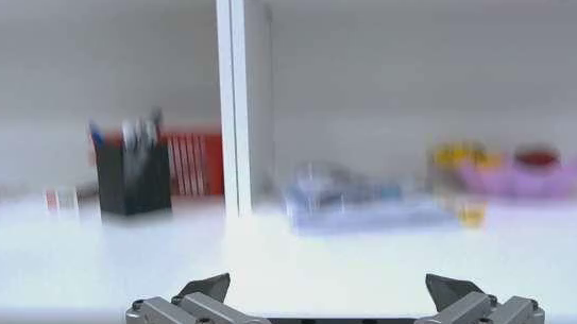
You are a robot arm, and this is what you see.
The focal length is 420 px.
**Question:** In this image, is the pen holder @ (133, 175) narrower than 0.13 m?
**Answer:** yes

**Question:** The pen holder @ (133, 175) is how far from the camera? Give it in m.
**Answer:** 0.547 m

